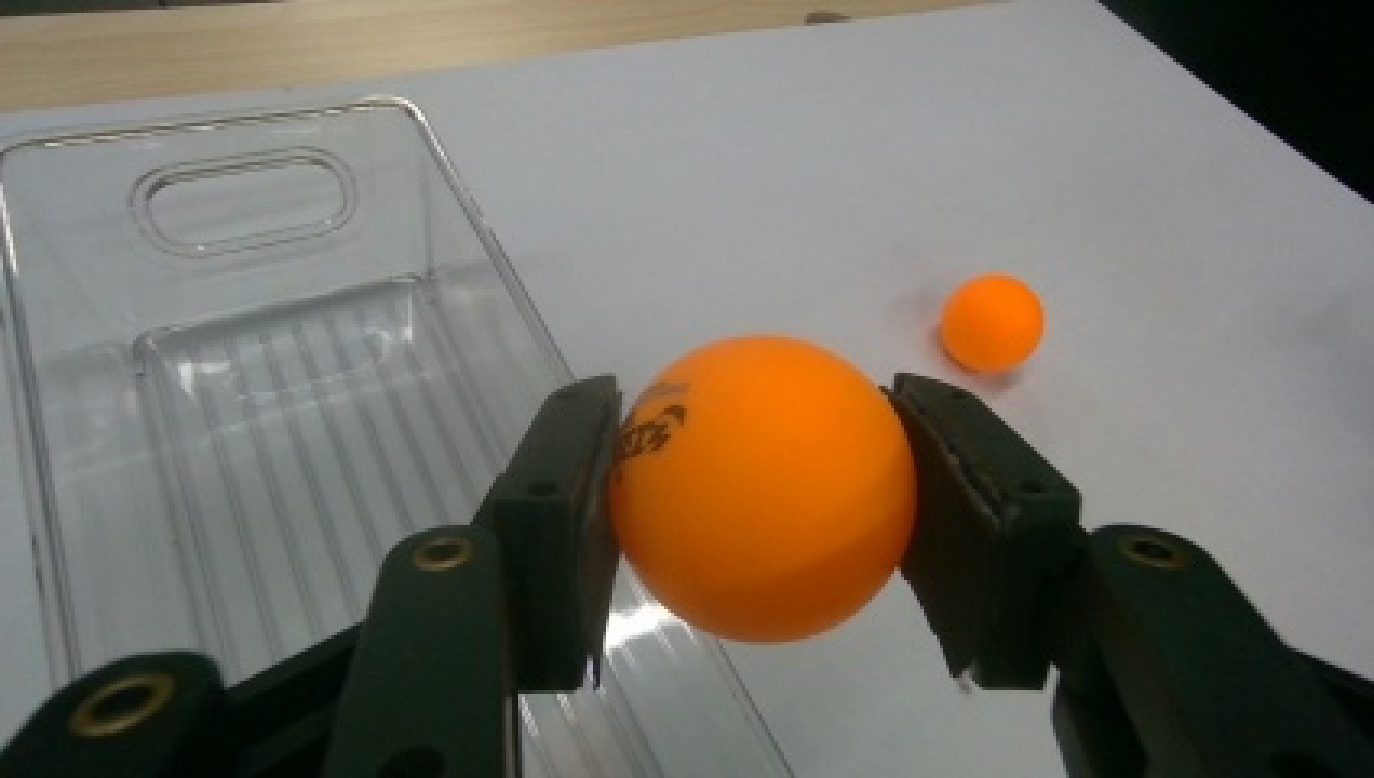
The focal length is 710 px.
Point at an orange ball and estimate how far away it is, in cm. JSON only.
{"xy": [766, 468], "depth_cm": 6.8}
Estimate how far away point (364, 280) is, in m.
0.252
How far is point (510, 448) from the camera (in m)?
0.232
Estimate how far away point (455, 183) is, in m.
0.191
